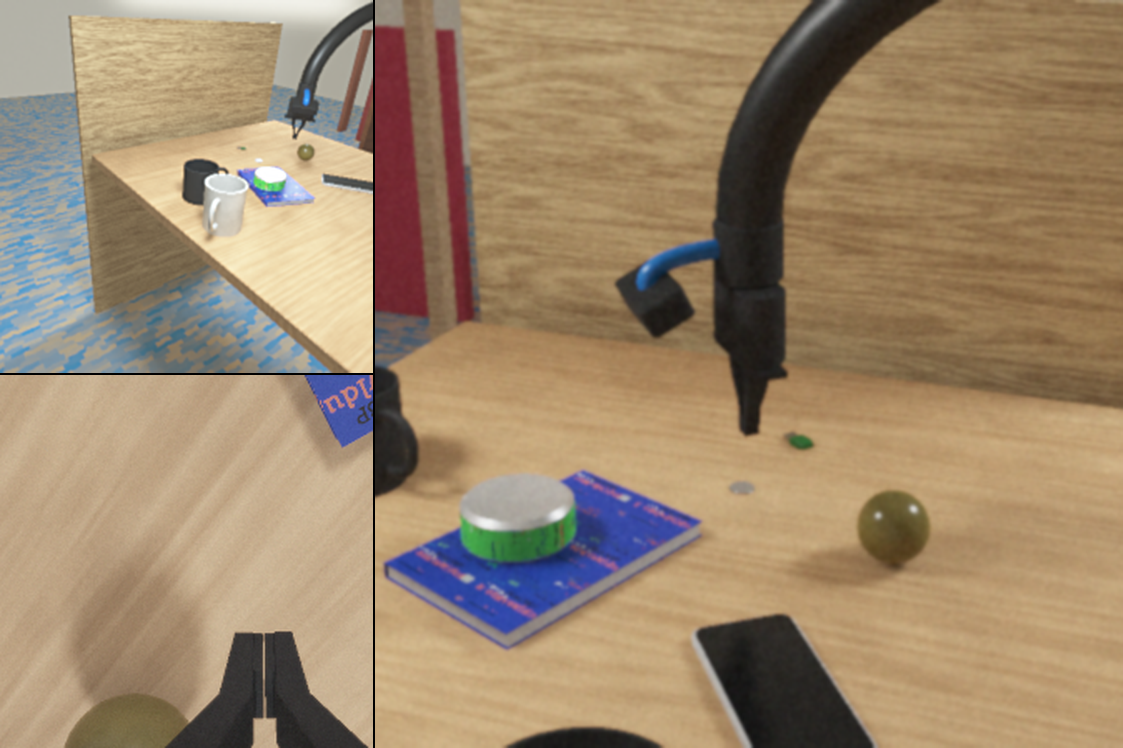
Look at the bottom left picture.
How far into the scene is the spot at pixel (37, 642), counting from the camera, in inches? 9.6 inches
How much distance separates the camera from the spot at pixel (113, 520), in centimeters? 21.9 centimeters
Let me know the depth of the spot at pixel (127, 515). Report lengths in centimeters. 21.8 centimeters
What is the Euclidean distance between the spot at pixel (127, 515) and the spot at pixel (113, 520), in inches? 0.2 inches
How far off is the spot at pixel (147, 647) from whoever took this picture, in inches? 9.5 inches
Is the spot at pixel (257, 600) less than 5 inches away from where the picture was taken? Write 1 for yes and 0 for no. 0
